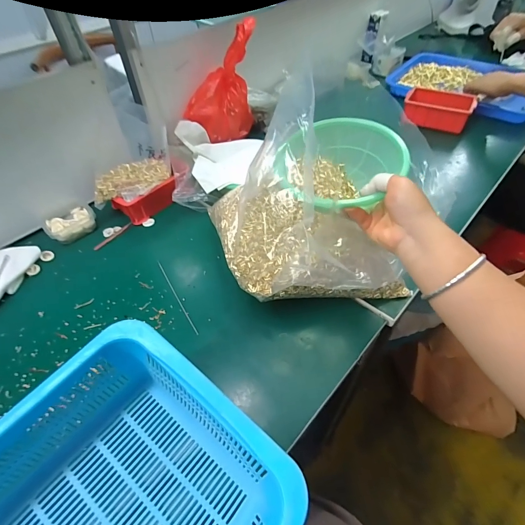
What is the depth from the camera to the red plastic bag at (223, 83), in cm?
66.0
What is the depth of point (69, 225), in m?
0.57
